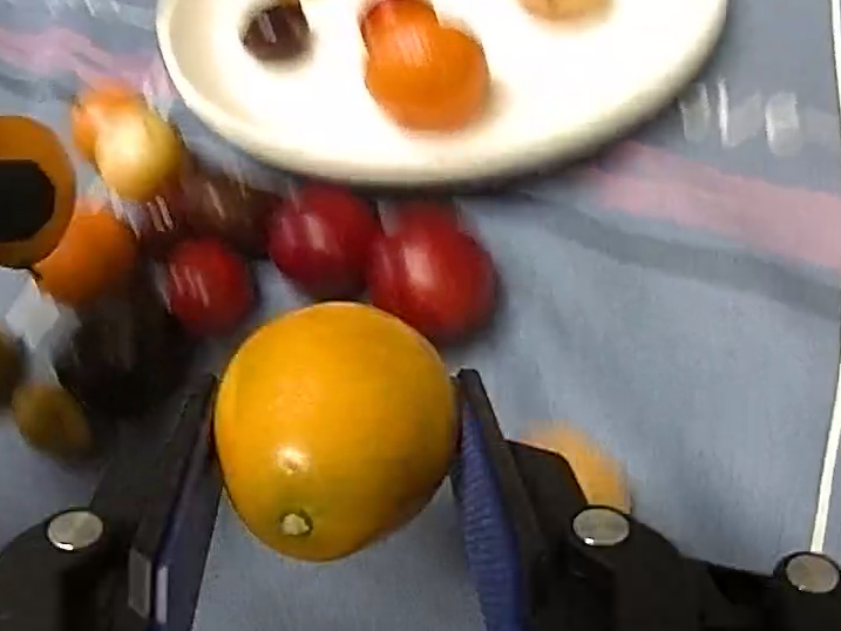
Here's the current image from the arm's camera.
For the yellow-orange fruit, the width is 3.7 cm.
